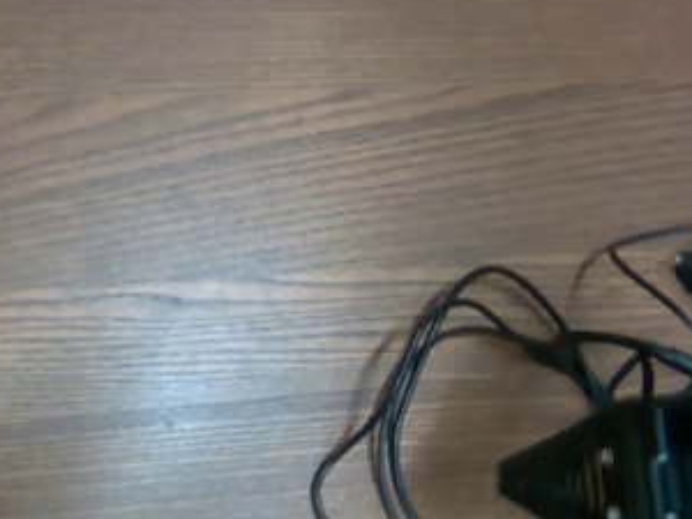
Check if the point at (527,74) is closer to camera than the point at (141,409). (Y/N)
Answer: N
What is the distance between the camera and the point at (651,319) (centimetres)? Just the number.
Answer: 53.2
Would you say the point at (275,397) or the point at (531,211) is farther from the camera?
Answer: point at (531,211)
